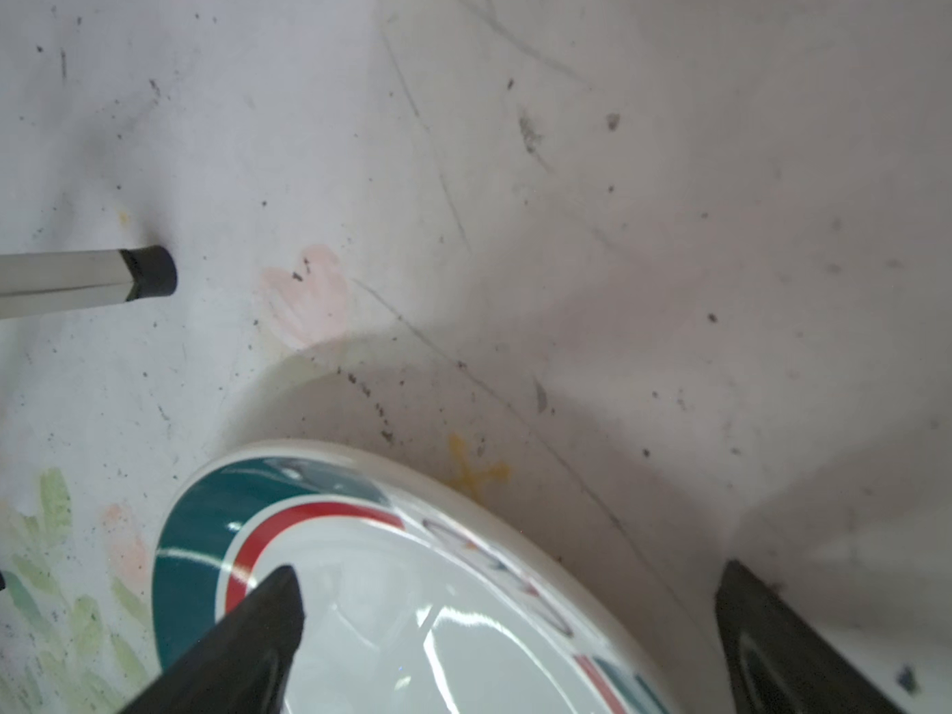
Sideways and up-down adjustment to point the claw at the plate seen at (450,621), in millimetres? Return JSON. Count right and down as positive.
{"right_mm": -18, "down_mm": 47}

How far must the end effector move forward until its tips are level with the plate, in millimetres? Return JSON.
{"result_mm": 22}

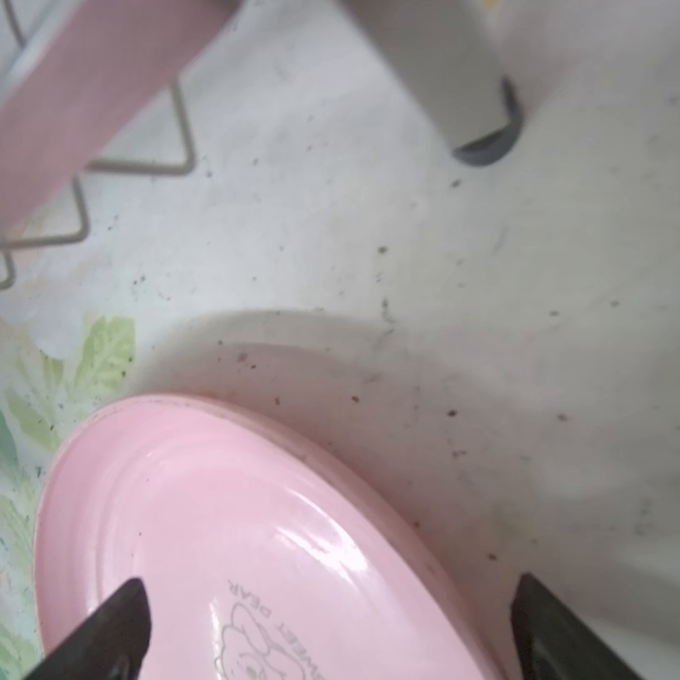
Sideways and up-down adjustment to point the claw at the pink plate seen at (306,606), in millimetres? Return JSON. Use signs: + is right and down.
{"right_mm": -9, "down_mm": 41}

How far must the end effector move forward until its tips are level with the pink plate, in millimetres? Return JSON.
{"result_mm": 26}

